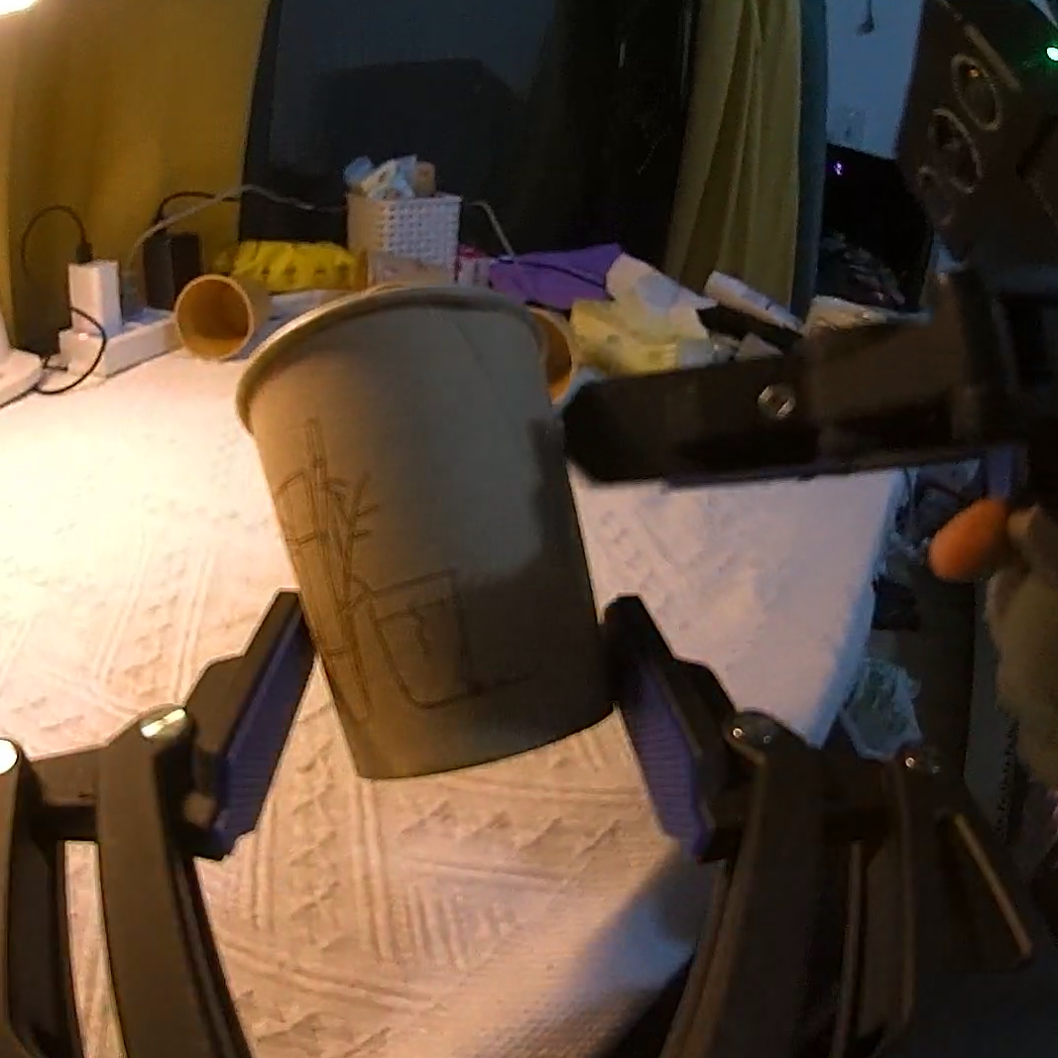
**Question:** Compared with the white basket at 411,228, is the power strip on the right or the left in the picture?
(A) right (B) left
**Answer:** (B) left

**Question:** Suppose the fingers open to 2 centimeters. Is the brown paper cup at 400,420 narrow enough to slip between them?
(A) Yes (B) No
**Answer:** (B) No

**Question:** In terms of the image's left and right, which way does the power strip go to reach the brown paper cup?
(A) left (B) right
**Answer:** (B) right

